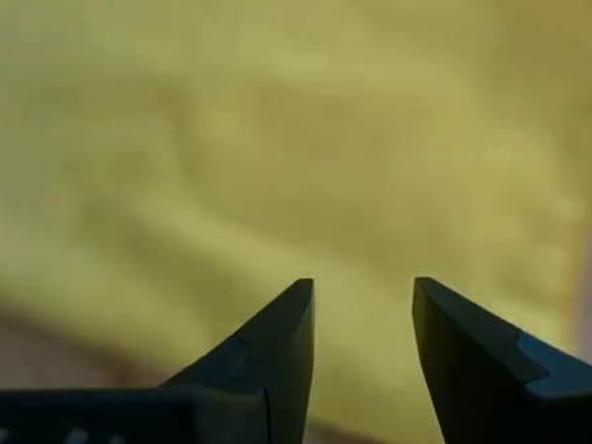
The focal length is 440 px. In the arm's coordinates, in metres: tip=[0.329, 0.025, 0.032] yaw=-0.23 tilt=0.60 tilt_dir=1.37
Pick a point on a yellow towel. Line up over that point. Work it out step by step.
Yellow towel: at (180, 140)
Going straight down, the gripper lands at: (361, 304)
Offset right in the image ≈ -0.064 m
Offset up in the image ≈ 0.058 m
Image right, in the arm's axes = (cos(yaw), sin(yaw)) = (cos(-0.23), sin(-0.23)) = (0.974, -0.228)
Image up, in the arm's axes = (-sin(yaw), cos(yaw)) = (0.228, 0.974)
Move = offset right × image right + offset up × image up = -0.064 × (0.974, -0.228) + 0.058 × (0.228, 0.974) = (-0.049, 0.071) m
Goal = tip + move = (0.329, 0.025) + (-0.049, 0.071) = (0.280, 0.096) m
Length of the move = √((-0.049)² + 0.071²) = 0.086 m
Lined up already (within 0.02 m)? 0.086 ≥ 0.02, so no
